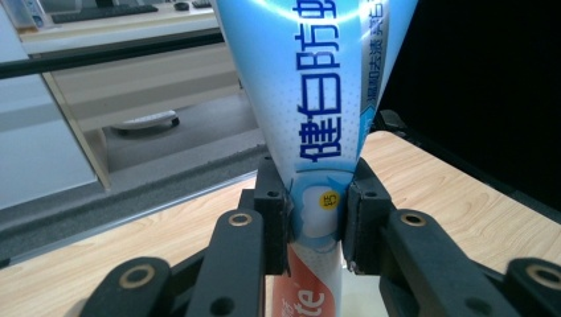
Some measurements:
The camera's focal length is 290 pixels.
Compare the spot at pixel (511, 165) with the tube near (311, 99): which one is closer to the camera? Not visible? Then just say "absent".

The tube near (311, 99)

